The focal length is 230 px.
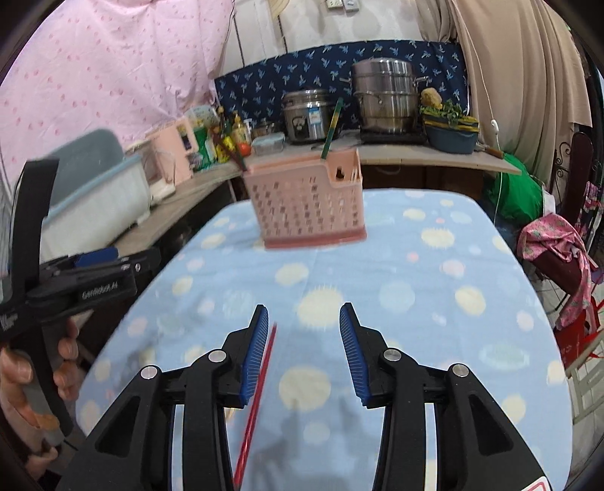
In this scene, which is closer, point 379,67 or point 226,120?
point 379,67

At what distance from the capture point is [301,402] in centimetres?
19.9

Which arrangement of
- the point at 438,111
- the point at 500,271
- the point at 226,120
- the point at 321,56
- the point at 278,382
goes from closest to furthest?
the point at 278,382 → the point at 500,271 → the point at 438,111 → the point at 321,56 → the point at 226,120

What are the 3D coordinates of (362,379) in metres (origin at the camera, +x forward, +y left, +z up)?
(0.070, -0.020, -0.043)

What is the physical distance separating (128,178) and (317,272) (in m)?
0.52

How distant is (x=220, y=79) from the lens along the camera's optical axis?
107.9 cm

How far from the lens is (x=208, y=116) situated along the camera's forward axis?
1.14m

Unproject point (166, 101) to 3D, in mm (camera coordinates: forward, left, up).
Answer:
(807, 665, 740)

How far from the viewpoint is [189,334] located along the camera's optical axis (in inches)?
11.53

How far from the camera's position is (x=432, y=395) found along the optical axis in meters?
0.06

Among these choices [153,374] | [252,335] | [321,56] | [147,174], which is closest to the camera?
[153,374]

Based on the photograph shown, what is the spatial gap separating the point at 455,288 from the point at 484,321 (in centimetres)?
6.5

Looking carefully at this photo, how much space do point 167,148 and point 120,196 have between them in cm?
36.1

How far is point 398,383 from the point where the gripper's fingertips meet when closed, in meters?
0.07

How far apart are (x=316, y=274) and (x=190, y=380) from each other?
0.29m

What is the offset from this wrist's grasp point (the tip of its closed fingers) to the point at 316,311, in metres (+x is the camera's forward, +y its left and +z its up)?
(0.164, -0.015, -0.037)

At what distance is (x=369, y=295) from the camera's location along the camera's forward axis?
294 mm

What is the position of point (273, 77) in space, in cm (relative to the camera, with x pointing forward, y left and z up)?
(104.2, 17.0, 99.3)

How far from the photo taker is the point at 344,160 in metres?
0.37

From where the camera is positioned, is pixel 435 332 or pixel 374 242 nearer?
pixel 435 332

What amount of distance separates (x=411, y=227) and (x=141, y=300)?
537 millimetres

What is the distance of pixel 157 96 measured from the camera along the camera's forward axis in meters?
0.73

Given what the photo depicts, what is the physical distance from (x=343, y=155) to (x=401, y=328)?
0.28 m

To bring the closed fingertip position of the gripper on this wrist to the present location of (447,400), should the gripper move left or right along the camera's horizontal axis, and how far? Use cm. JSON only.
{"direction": "right", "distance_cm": 4.8}

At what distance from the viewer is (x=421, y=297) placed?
269 millimetres

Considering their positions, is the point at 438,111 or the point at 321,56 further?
the point at 321,56

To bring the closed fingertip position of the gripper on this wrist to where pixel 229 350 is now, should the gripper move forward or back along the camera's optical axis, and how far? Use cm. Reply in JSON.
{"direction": "back", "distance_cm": 4.6}
